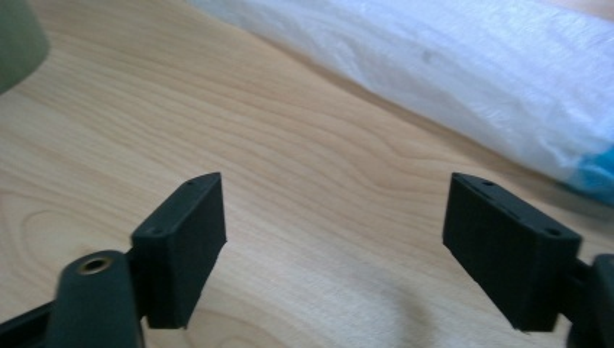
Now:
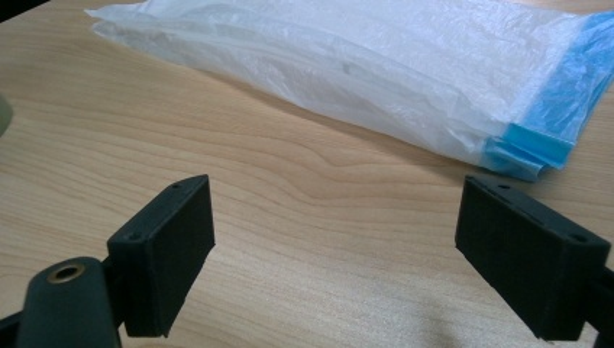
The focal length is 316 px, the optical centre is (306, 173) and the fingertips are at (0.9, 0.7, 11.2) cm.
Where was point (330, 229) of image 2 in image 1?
[397, 222]
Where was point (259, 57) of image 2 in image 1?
[328, 30]
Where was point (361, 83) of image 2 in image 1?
[442, 74]
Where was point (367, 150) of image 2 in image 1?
[435, 145]
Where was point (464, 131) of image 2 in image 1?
[557, 143]
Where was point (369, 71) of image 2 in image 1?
[455, 63]
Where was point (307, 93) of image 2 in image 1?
[379, 76]
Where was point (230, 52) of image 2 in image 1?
[296, 20]
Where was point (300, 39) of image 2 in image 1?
[378, 18]
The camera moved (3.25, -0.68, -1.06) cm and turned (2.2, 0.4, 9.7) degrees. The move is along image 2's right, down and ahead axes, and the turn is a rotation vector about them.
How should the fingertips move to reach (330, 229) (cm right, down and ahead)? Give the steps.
Same point in image 1: (397, 222)
Lens distortion: small
Without the rotation = (397, 222) rotated by (-2.2, -0.4, -9.7) degrees = (403, 218)
Shift in x = 403 − 330 = 73 px
Pixels from centre = 403 − 306 = 97 px
Depth = (focal length × move right − pixels from centre × move ahead) / shift = (316 × 3.25 − 97 × (-1.06)) / 73 = (1027 − (-102.82)) / 73 = 1129.82 / 73 = 15.5 cm
Right of the camera = (x − centre x) × depth / focal length = (330 − 306) × 15.5 / 316 = 1.2 cm
Down from the camera = (y − centre y) × depth / focal length = (229 − 173) × 15.5 / 316 = 2.7 cm
From the fingertips = (right, down, depth) − fingertips = (1.2, 2.7, 15.5) − (0.9, 0.7, 11.2) = (0.3, 2.0, 4.3) cm
Between the fingers? no
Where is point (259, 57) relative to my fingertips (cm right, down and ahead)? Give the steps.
Same point in image 1: (328, 30)
Lens distortion: small
Without the rotation = (328, 30) rotated by (-2.2, -0.4, -9.7) degrees = (302, 43)
Shift in x = 302 − 259 = 43 px
Pixels from centre = 302 − 306 = -4 px
Depth = (focal length × move right − pixels from centre × move ahead) / shift = (316 × 3.25 − (-4) × (-1.06)) / 43 = (1027 − 4.24) / 43 = 1022.76 / 43 = 23.8 cm
Right of the camera = (x − centre x) × depth / focal length = (259 − 306) × 23.8 / 316 = -3.5 cm
Down from the camera = (y − centre y) × depth / focal length = (57 − 173) × 23.8 / 316 = -8.7 cm
From the fingertips = (right, down, depth) − fingertips = (-3.5, -8.7, 23.8) − (0.9, 0.7, 11.2) = (-4.4, -9.4, 12.6) cm
Between the fingers? no
